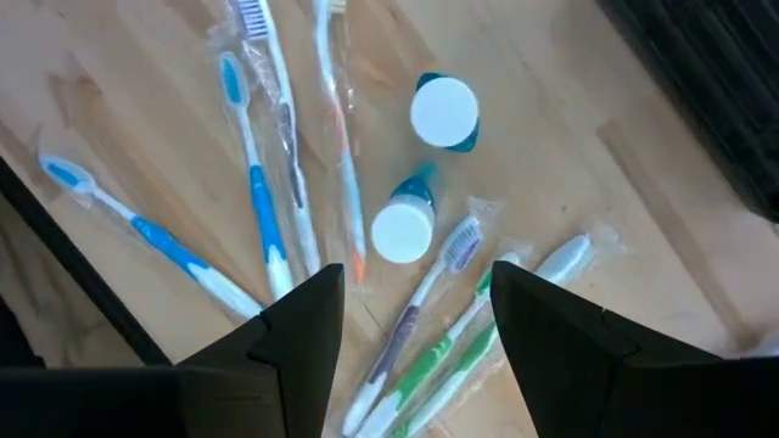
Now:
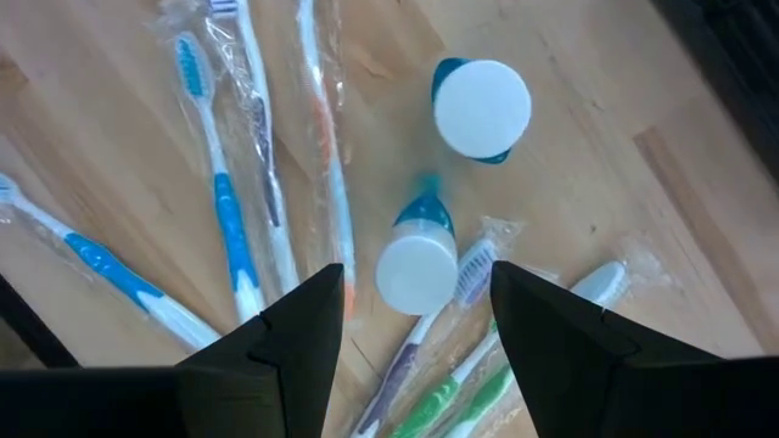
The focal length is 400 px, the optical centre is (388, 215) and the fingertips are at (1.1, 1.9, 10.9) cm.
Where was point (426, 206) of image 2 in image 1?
[414, 184]
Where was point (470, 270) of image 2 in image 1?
[457, 242]
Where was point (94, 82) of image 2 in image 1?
[154, 93]
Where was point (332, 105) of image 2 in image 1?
[344, 108]
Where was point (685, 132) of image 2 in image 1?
[640, 125]
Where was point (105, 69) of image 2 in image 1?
[163, 83]
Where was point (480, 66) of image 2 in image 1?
[441, 81]
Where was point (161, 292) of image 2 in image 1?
[206, 264]
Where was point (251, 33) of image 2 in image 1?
[278, 51]
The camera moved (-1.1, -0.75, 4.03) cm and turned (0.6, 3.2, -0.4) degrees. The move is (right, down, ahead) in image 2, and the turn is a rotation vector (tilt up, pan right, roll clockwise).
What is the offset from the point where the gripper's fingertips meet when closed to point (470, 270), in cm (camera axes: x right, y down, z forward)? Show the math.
Match in image 1: (457, 242)
Lens distortion: small
Corrected for the turn = (457, 242) rotated by (-0.6, -3.2, 0.4) degrees = (434, 246)
Shift in x = 434 - 470 = -36 px
Pixels from centre = 434 - 388 = 46 px
Depth = (focal length × move right - pixels from centre × move ahead) / shift = (400 × (-1.1) - 46 × 4.03) / (-36) = (-440 - 185.38) / (-36) = -625.38 / (-36) = 17.4 cm
Right of the camera = (x - centre x) × depth / focal length = (470 - 388) × 17.4 / 400 = 3.6 cm
Down from the camera = (y - centre y) × depth / focal length = (270 - 215) × 17.4 / 400 = 2.4 cm
Offset = (right, down, depth) - fingertips = (3.6, 2.4, 17.4) - (1.1, 1.9, 10.9) = (2.5, 0.5, 6.5) cm
If I closed now, would that point be between the fingertips? no
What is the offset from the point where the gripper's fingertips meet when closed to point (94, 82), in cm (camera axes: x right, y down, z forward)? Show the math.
Match in image 1: (154, 93)
Lens distortion: small
Corrected for the turn = (154, 93) rotated by (-0.6, -3.2, 0.4) degrees = (125, 92)
Shift in x = 125 - 94 = 31 px
Pixels from centre = 125 - 388 = -263 px
Depth = (focal length × move right - pixels from centre × move ahead) / shift = (400 × (-1.1) - (-263) × 4.03) / 31 = (-440 - (-1059.89)) / 31 = 619.89 / 31 = 20.0 cm
Right of the camera ≈ -14.9 cm
Down from the camera ≈ -6.8 cm
Offset = (right, down, depth) - fingertips = (-14.9, -6.8, 20.0) - (1.1, 1.9, 10.9) = (-16.0, -8.7, 9.1) cm
If I closed now, would that point be between the fingertips? no
